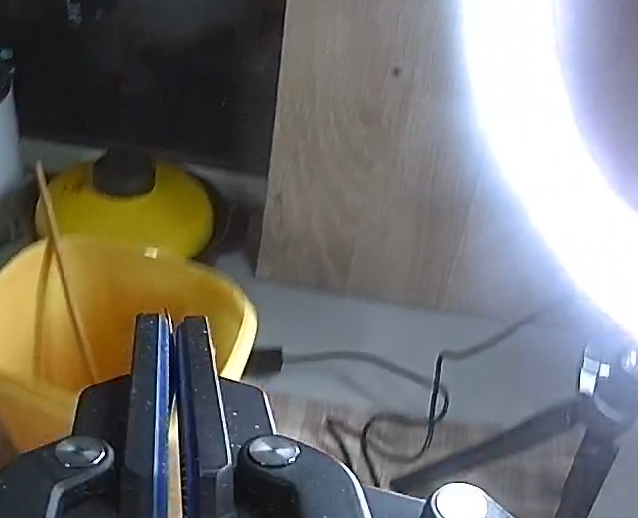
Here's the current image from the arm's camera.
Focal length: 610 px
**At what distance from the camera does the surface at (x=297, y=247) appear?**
That's 53.4 centimetres.

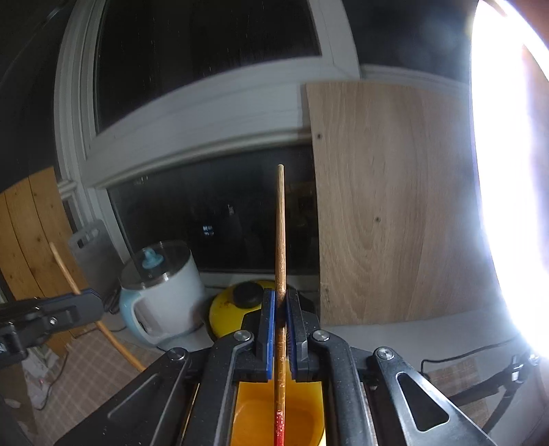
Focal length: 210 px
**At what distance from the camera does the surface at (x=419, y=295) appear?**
That's 30.9 centimetres.

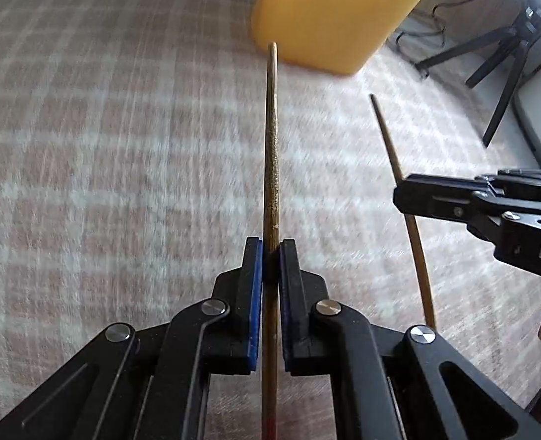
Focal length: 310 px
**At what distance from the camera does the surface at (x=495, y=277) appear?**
That's 25.1 centimetres.

